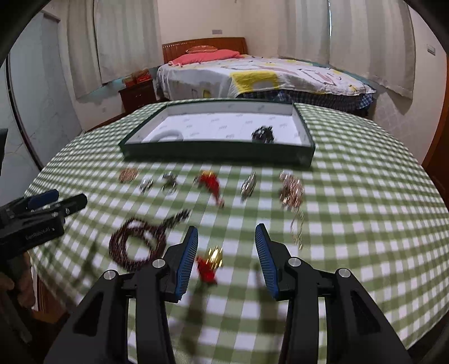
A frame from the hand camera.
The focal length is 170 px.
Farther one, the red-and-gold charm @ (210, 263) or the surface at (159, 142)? the surface at (159, 142)
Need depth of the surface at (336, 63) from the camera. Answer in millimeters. about 1106 millimeters
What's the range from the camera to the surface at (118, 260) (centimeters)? about 14.6 centimeters
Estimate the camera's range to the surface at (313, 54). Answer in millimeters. about 1248 millimeters
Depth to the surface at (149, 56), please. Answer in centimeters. about 167.0 centimeters
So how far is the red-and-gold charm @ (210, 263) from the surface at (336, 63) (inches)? about 77.6 inches
